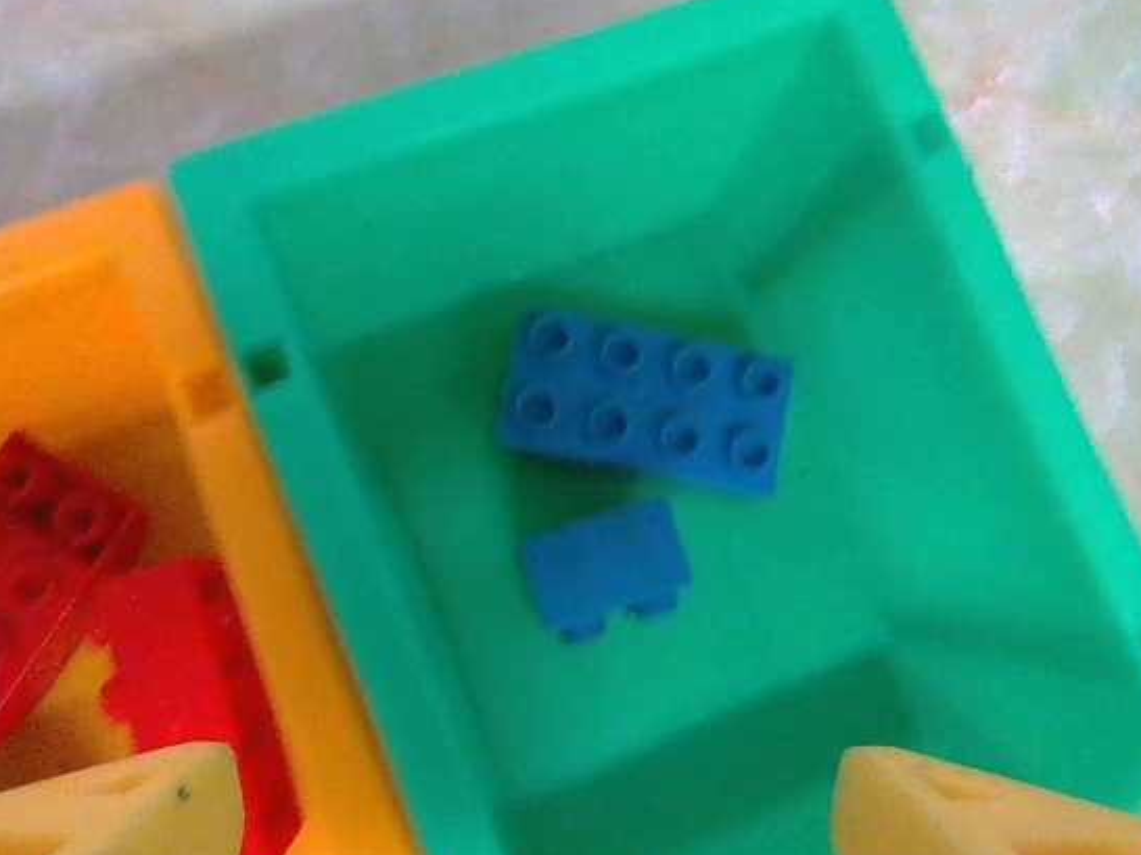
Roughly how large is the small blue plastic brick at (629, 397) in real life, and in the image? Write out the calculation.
Real span ≈ 6.2 cm
Endpoints: (509, 374), (782, 427)
Span in the image = √((782 − 509)² + (427 − 374)²) = 278 px
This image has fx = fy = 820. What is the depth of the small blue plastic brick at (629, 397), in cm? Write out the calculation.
Distance from the camera = focal length × real span ÷ span in the image = 820 × 6.2 ÷ 278 = 18.3 cm
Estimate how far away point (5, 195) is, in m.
0.198
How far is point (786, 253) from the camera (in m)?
0.178
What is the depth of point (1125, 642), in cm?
12.8
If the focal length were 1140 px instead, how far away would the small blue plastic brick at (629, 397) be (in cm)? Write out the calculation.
Distance from the camera = focal length × real span ÷ span in the image = 1140 × 6.2 ÷ 278 = 25.4 cm
